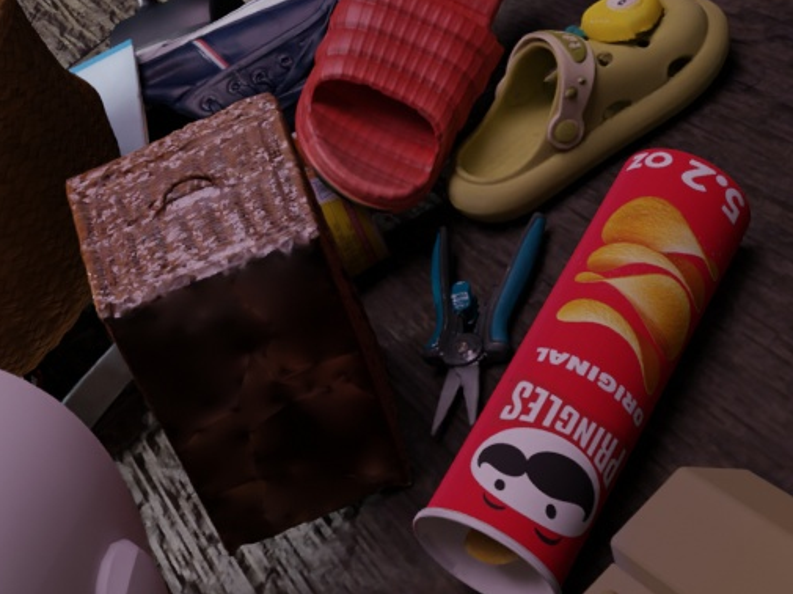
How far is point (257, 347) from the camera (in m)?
0.662
